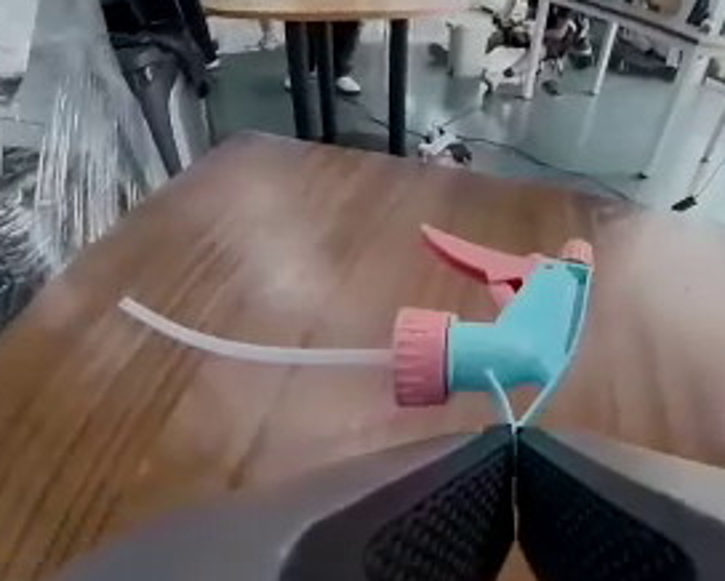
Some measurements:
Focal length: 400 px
**Who is nearer to the camera, the spot at pixel (x=171, y=147) or the spot at pixel (x=579, y=3)?**
The spot at pixel (x=171, y=147), by the look of it.

**The spot at pixel (x=307, y=193) and the spot at pixel (x=350, y=366): distance?**
Straight line: 0.19 m.

**Distance from the spot at pixel (x=502, y=105) to the spot at pixel (x=579, y=3)?**
0.80 m or so.

**Give me the range from the camera to the spot at pixel (x=590, y=185).**
About 1.62 m from the camera.

**What is the depth value of the spot at pixel (x=502, y=105)?**
It's 2.26 m away.

**I need the actual distance from the spot at pixel (x=590, y=185) to the spot at pixel (x=171, y=147), not the on-screen one.**
Straight line: 1.67 m.

**Now determine: the spot at pixel (x=350, y=366) or the spot at pixel (x=411, y=107), which is farther from the camera?**
The spot at pixel (x=411, y=107) is further.

